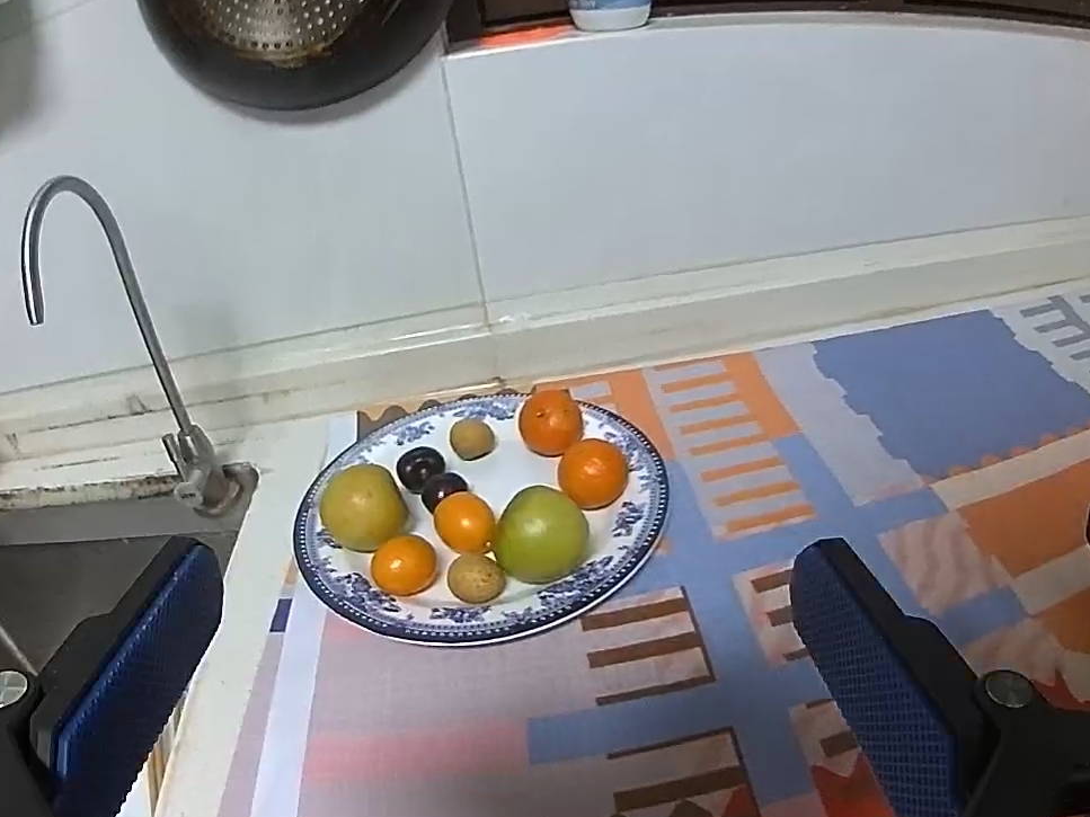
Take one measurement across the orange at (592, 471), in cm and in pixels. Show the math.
Actual size ~ 4.0 cm
Edges: (568, 447), (618, 497)
Size in the image = sqrt((618 - 568)**2 + (497 - 447)**2) = 71 px
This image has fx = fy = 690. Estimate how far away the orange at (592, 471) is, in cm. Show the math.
Distance from the camera = focal length * actual size / size in the image = 690 * 4.0 / 71 = 38.9 cm
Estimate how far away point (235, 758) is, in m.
0.26
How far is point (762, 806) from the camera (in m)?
0.21
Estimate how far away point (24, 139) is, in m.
0.43
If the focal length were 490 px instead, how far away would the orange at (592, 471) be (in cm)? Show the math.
Distance from the camera = focal length * actual size / size in the image = 490 * 4.0 / 71 = 27.6 cm
